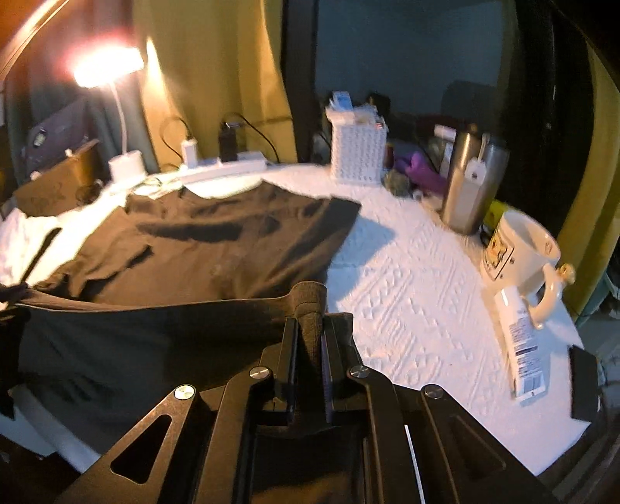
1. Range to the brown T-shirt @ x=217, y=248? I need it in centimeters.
27.4 cm.
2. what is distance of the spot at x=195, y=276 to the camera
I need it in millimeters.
240 mm.
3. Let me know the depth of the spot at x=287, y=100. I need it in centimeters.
37.2 cm.
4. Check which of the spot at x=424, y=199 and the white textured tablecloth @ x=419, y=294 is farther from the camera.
The spot at x=424, y=199.
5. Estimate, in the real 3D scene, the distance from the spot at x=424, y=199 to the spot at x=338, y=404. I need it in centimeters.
39.0 cm.
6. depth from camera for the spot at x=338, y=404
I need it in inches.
2.6 in.
